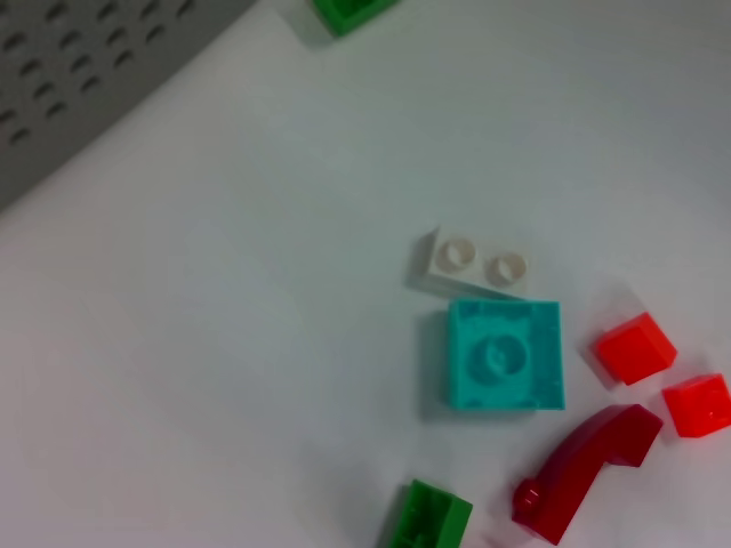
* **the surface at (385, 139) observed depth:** 8.7 inches
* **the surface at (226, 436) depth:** 7.7 inches
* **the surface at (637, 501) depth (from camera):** 8.3 inches
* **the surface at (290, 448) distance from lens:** 7.8 inches
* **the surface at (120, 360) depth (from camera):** 7.7 inches
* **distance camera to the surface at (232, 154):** 8.3 inches
